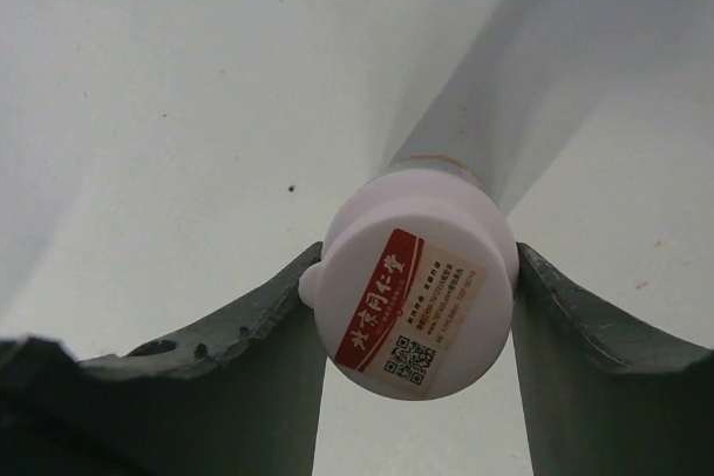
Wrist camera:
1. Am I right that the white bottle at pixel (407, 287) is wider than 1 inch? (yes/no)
Yes
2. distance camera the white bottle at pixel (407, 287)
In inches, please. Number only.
4
